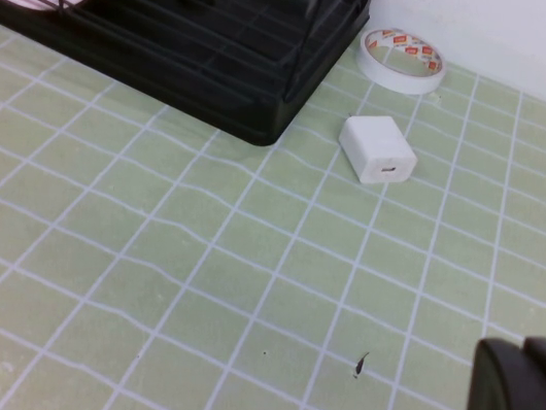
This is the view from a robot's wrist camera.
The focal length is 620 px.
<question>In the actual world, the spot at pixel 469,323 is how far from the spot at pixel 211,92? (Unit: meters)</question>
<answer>roughly 0.263 meters</answer>
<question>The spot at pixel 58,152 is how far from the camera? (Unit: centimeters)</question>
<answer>Somewhere near 45.4 centimeters.</answer>
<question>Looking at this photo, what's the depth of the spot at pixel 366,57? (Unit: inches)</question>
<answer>It's roughly 24.7 inches from the lens.</answer>
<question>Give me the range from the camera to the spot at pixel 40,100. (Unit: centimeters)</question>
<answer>48.8 centimeters, roughly.</answer>
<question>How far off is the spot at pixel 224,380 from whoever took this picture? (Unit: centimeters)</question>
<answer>I'd say 36.0 centimeters.</answer>
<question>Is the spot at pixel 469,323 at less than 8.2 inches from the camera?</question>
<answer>No.</answer>
